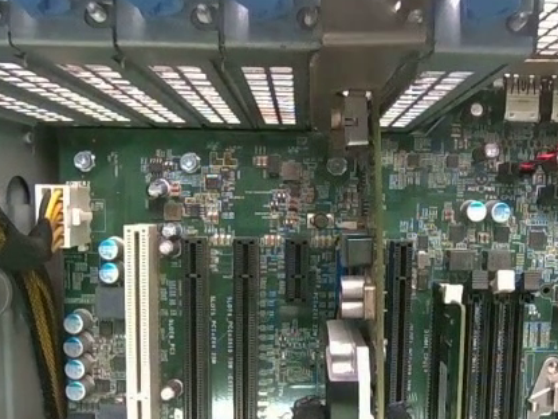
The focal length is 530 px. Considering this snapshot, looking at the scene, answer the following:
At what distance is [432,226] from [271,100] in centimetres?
9.3

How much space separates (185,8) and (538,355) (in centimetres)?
19.1

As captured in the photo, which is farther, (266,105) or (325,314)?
(325,314)

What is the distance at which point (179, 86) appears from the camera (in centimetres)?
14.2

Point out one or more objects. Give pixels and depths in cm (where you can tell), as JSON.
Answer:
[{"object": "green motherboard", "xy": [266, 206], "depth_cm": 21.5}, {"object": "gpu", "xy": [346, 368]}]

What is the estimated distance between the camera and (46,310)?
205 millimetres

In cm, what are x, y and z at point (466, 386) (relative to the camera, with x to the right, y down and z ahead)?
(7.8, 7.3, 20.9)

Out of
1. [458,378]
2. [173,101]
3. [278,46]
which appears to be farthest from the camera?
[458,378]

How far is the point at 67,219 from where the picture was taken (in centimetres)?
19.5

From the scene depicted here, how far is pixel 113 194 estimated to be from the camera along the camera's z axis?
0.22 meters

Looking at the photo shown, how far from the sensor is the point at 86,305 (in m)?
0.22

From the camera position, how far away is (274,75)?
12.7 centimetres

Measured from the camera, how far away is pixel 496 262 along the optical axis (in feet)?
0.68

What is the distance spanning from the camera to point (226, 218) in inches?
8.50

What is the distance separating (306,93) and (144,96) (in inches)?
1.86

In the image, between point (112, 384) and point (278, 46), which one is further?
point (112, 384)

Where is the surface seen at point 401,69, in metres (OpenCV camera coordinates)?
(0.027, -0.031, 0.117)

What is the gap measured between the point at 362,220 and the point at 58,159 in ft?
0.41
